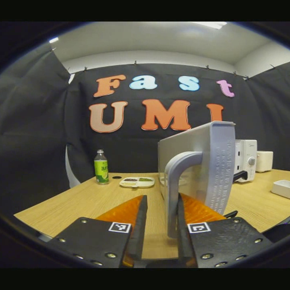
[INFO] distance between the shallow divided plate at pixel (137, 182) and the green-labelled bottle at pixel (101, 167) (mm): 192
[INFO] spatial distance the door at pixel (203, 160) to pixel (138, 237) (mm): 101
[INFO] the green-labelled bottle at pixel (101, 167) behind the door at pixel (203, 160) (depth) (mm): 447
